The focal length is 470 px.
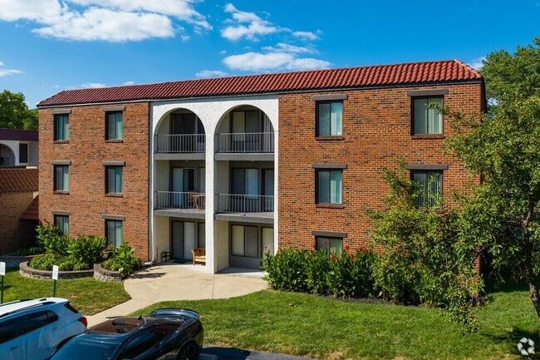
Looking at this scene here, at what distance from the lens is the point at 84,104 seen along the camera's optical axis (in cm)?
2333

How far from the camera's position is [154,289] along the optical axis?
18.1 m

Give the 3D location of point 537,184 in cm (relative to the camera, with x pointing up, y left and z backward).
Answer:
(-9, -459, -798)

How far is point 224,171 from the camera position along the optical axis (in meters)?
22.0

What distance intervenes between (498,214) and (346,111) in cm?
1053

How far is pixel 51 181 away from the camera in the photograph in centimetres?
2447

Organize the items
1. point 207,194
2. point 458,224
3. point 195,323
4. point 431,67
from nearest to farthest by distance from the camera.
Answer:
1. point 458,224
2. point 195,323
3. point 431,67
4. point 207,194

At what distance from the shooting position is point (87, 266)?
67.6 feet

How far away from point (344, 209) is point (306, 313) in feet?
17.9

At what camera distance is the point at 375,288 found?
577 inches

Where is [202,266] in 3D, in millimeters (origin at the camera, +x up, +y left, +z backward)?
(-4064, 3185, -21922)

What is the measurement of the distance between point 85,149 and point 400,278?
17.6m

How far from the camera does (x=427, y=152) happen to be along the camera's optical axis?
55.8 feet

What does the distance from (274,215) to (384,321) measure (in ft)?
25.6

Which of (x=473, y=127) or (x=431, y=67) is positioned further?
(x=431, y=67)

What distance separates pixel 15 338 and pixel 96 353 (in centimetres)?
272

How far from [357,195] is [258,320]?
22.7 ft

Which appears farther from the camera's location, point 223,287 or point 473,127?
point 223,287

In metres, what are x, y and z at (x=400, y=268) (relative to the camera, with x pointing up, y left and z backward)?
(-1.84, -2.71, -9.66)

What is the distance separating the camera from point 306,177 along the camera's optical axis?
19.0 m

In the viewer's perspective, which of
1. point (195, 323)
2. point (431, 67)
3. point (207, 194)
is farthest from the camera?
point (207, 194)

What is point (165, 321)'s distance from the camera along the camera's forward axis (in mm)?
10023

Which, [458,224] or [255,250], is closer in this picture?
[458,224]
